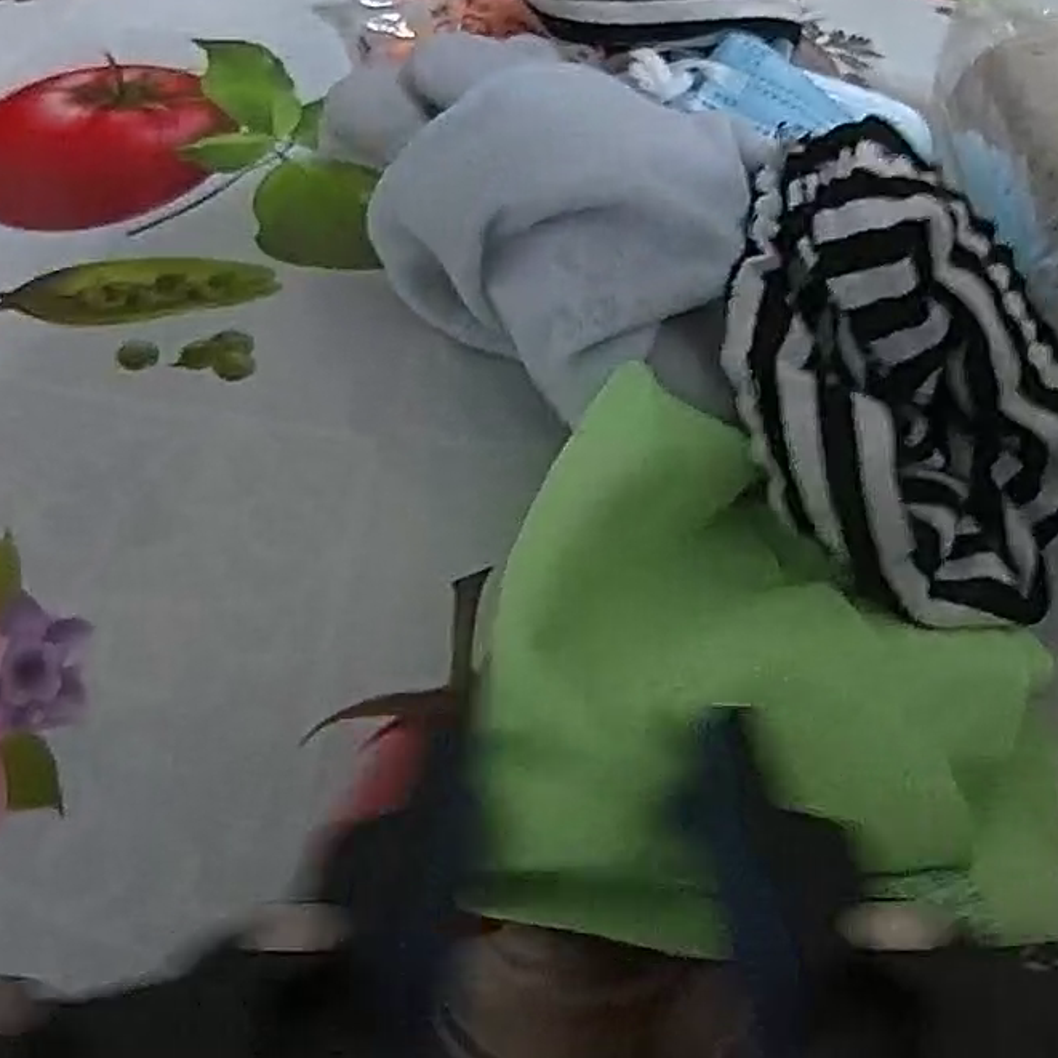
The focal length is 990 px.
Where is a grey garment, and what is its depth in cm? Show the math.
Pixel: (562, 216)
Edges: (388, 170), (720, 300)
Span in pixels = √((720 - 388)² + (300 - 170)²) = 357 px
Physical span ≈ 5.6 cm
Distance = focal length × physical span / span in pixels = 990 × 5.6 / 357 = 15.5 cm
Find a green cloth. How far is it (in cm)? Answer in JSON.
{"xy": [660, 599], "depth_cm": 13.6}
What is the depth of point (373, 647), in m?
0.14
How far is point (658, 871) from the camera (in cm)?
11.5
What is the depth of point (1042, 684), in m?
0.14
